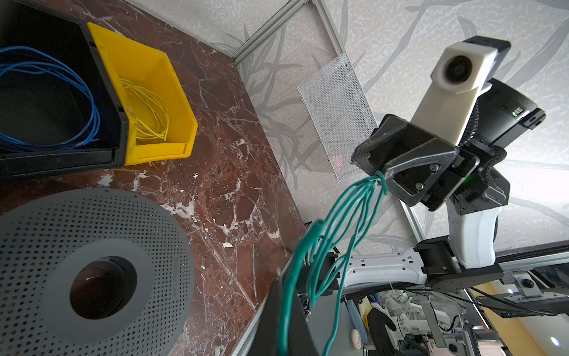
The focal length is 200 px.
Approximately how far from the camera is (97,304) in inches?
9.26

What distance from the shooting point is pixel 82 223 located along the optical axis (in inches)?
8.09

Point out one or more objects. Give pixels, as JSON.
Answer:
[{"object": "teal cable", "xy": [313, 234]}]

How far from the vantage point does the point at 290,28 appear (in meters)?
0.76

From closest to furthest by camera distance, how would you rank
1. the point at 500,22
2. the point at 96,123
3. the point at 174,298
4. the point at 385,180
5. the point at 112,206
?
the point at 385,180
the point at 112,206
the point at 174,298
the point at 96,123
the point at 500,22

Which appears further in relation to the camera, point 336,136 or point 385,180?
point 336,136

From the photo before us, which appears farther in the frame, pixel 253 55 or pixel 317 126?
pixel 253 55

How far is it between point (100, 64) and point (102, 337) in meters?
0.30

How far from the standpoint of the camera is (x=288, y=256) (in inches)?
24.71

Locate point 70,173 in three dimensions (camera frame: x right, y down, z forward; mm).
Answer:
(-263, -5, 246)

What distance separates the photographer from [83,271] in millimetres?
239

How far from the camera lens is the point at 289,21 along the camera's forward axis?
0.76 m

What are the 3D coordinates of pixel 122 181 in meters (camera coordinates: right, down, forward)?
(-0.252, 0.006, 0.312)

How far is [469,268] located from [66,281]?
0.61 metres

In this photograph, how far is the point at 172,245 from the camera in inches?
10.78

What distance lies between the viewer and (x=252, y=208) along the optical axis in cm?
56.2

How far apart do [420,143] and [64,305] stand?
36.6 cm

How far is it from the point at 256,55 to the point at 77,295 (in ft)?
2.81
